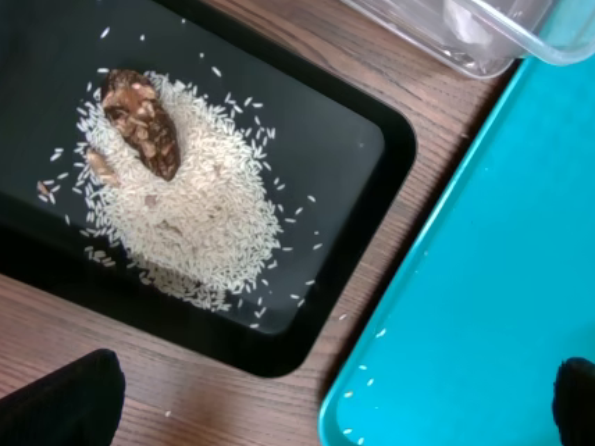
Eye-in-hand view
Query: how much to move the arm left or right and up or down so it lines up with the black tray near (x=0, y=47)
I need it in m.
Result: left: 0.197 and up: 0.045
Query: The small brown food scrap near (x=136, y=114) is the target. How far do I shift sideways and vertically to align? I need it in m.
Result: left: 0.116 and up: 0.011
Query: how far is the black tray in front of gripper along the direction its pointing
I need it in m. Number only.
Result: 0.204
